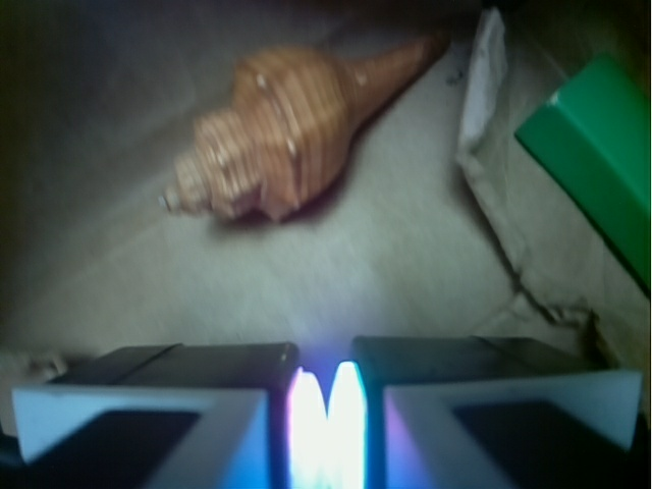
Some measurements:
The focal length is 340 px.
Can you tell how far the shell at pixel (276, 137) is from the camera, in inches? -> The camera is 2.4 inches from the shell at pixel (276, 137).
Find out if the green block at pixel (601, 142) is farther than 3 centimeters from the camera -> yes
